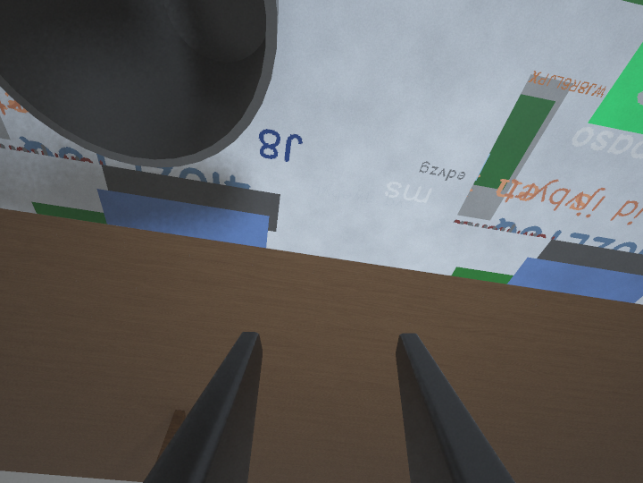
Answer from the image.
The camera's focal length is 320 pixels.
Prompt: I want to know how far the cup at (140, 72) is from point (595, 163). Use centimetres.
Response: 27.6

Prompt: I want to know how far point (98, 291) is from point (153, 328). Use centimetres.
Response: 35.0

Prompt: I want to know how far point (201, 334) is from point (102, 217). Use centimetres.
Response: 173.9

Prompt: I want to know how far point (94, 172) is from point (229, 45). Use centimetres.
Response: 13.8

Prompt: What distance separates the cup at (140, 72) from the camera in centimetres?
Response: 14.0

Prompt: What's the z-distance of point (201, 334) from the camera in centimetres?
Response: 182.2

